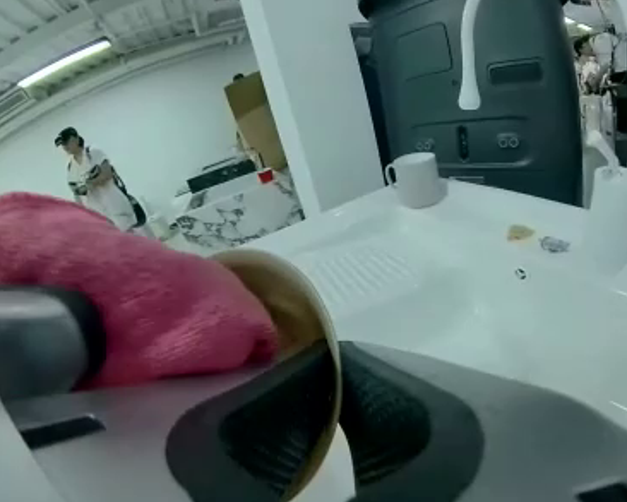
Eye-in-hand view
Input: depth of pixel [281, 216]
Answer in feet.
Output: 4 feet
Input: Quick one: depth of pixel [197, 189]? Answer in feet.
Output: 6 feet
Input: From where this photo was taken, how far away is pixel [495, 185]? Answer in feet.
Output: 2 feet
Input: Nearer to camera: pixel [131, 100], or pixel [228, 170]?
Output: Pixel [228, 170]
